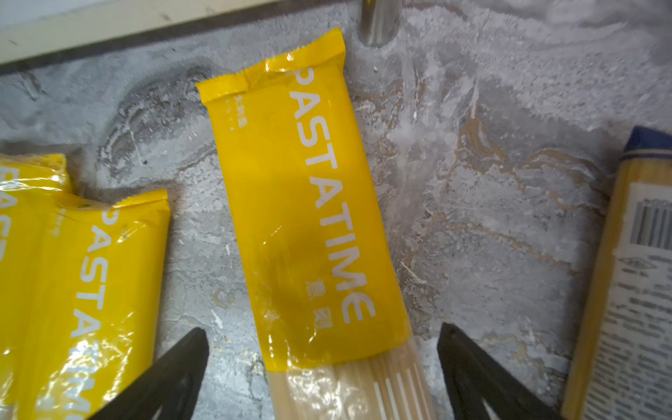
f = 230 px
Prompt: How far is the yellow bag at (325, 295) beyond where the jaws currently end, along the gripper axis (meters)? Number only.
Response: 0.021

